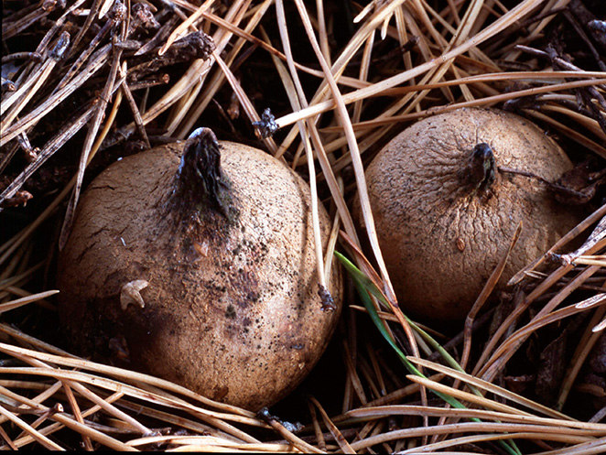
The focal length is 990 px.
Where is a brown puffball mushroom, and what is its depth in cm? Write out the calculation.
Pixel: (200, 271)
Edges: (80, 202), (327, 342)
Apparent span = sqrt((327 - 80)^2 + (342 - 202)^2) = 284 px
Actual span: about 4.5 cm
Depth = focal length * actual span / apparent span = 990 * 4.5 / 284 = 15.7 cm
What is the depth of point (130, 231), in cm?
15.8
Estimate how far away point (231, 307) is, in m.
0.155
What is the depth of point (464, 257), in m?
0.167
